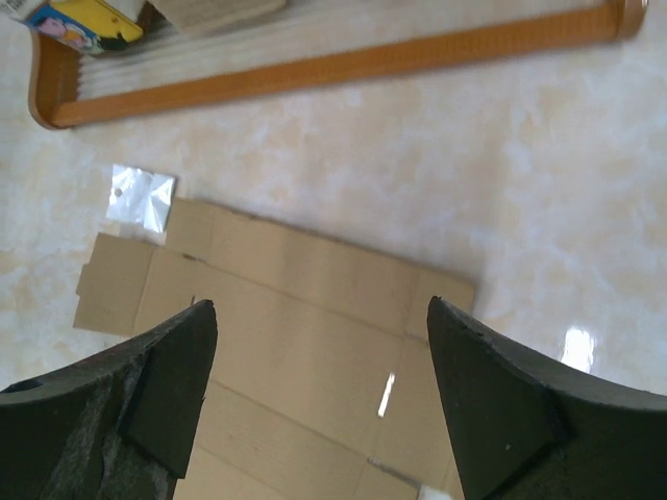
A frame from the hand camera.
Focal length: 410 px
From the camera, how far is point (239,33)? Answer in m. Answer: Around 0.348 metres
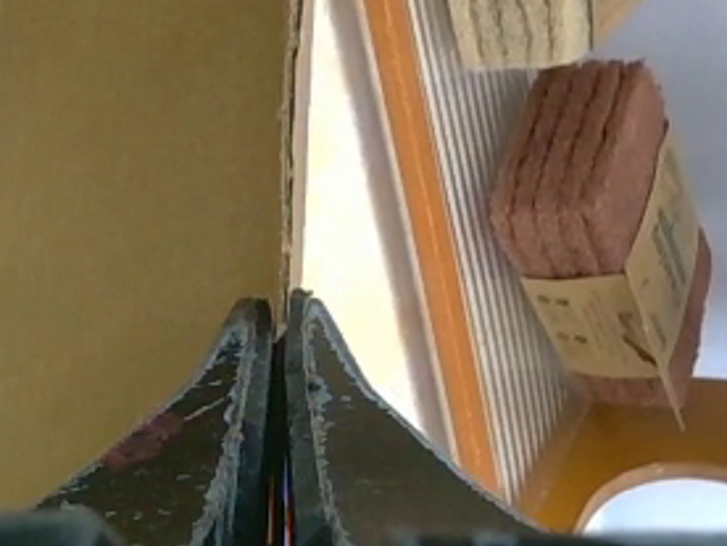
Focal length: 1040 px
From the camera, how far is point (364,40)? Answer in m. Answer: Around 0.375 metres
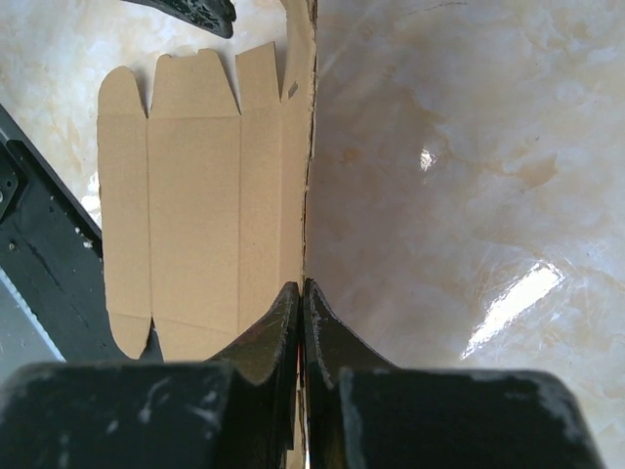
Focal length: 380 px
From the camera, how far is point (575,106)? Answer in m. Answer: Around 0.207 metres
